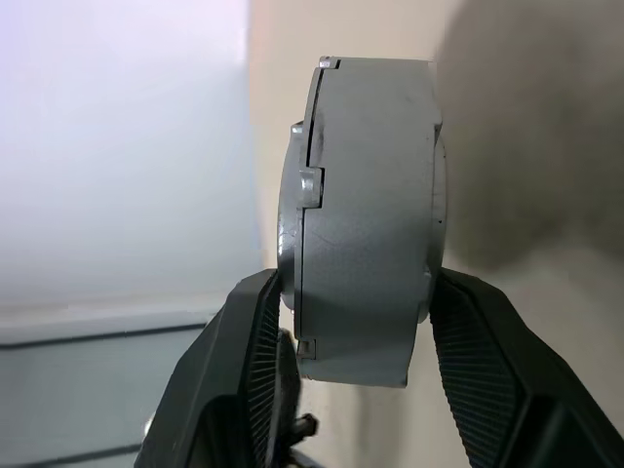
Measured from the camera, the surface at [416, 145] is 3.2 in away.
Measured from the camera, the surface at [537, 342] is 2.7 in away.
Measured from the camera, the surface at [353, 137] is 3.4 in away.
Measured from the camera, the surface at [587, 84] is 4.1 in away.
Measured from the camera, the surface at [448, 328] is 3.3 in away.
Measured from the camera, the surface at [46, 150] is 33.2 in away.
